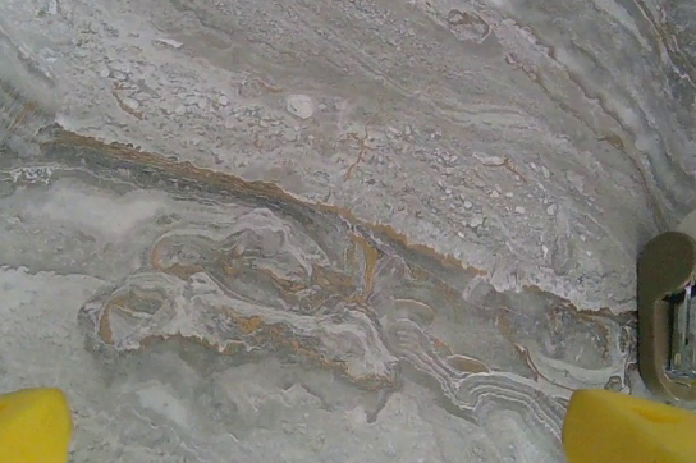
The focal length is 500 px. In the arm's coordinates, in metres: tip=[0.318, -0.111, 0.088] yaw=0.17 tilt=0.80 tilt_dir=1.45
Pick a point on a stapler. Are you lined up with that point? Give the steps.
Stapler: pixel (677, 260)
Going straight down, the gripper lands at: (252, 407)
Gap right in the picture ≈ 0.166 m
Gap up in the picture ≈ 0.054 m
Picture right, in the arm's axes = (cos(yaw), sin(yaw)) = (cos(0.17), sin(0.17)) = (0.986, 0.169)
Picture up, in the arm's axes = (-sin(yaw), cos(yaw)) = (-0.169, 0.986)
Move = gap right * picture right + gap up * picture up = 0.166 * (0.986, 0.169) + 0.054 * (-0.169, 0.986) = (0.155, 0.081) m
Target = tip + move = (0.318, -0.111) + (0.155, 0.081) = (0.473, -0.030) m
Distance to move = sqrt(0.155^2 + 0.081^2) = 0.175 m
Lined up (within 0.02 m)? 0.175 >= 0.02, so no
